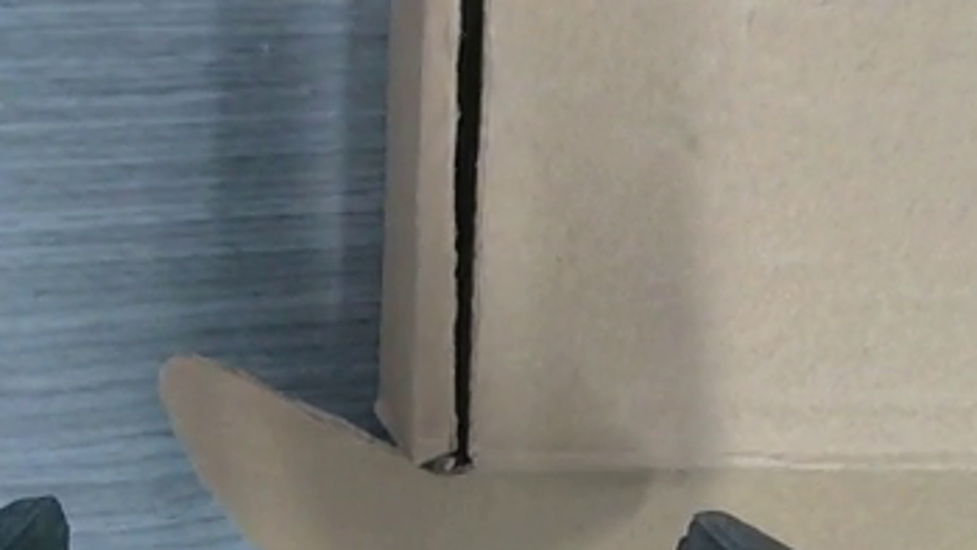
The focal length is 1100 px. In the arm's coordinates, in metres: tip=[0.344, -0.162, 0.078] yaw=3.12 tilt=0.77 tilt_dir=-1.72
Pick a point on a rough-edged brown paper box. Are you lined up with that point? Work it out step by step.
Rough-edged brown paper box: at (833, 188)
Spot straight below the gripper: (350, 497)
Gap right in the picture ≈ 0.066 m
Gap up in the picture ≈ 0.046 m
Picture right, in the arm's axes = (cos(yaw), sin(yaw)) = (cos(3.12), sin(3.12)) = (-1.000, 0.022)
Picture up, in the arm's axes = (-sin(yaw), cos(yaw)) = (-0.022, -1.000)
Move = gap right · picture right + gap up · picture up = 0.066 · (-1.000, 0.022) + 0.046 · (-0.022, -1.000) = (-0.067, -0.045) m
Target = tip + move = (0.344, -0.162) + (-0.067, -0.045) = (0.277, -0.207) m
Length of the move = √((-0.067)² + (-0.045)²) = 0.081 m
Lined up (within 0.02 m)? 0.081 ≥ 0.02, so no
